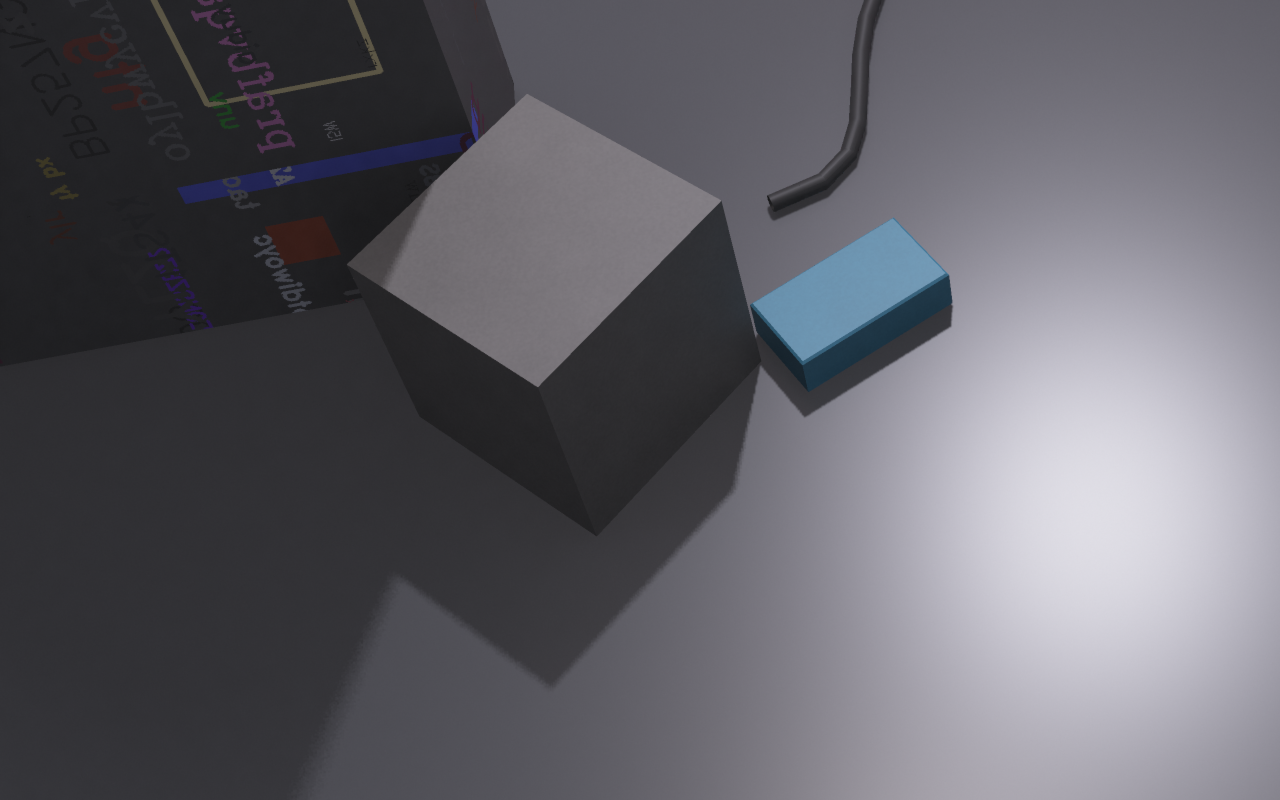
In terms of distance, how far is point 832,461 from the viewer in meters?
0.423

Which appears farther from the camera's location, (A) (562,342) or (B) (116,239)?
(B) (116,239)

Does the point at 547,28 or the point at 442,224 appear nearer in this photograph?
the point at 442,224

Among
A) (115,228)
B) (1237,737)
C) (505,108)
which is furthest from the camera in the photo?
(505,108)

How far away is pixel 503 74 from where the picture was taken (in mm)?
484

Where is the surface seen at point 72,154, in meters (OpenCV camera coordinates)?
(-0.110, -0.048, 0.426)

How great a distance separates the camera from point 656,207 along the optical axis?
40.2cm

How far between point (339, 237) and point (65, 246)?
0.182 feet

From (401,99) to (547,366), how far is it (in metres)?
0.069

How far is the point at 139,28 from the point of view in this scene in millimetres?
401

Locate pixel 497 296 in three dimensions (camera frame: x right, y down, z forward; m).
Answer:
(-0.026, -0.019, 0.397)

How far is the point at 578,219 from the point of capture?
1.324 ft

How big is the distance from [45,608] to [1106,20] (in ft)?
0.838

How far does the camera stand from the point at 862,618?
0.402 m

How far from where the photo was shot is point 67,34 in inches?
15.77

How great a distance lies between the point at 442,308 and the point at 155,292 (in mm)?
92

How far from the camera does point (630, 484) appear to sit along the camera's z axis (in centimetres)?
42.3
